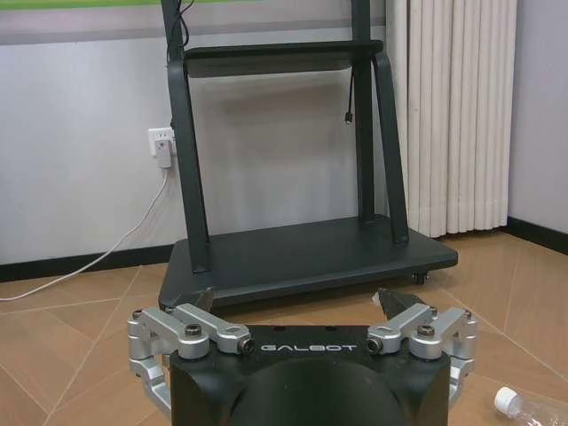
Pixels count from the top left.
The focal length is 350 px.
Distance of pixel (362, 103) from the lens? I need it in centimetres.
102.1
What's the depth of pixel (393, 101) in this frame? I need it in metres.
0.897
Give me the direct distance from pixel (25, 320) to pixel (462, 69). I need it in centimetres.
136.3
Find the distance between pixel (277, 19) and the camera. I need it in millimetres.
1045
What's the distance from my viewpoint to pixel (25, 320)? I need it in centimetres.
85.1
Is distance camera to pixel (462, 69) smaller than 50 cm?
Nope
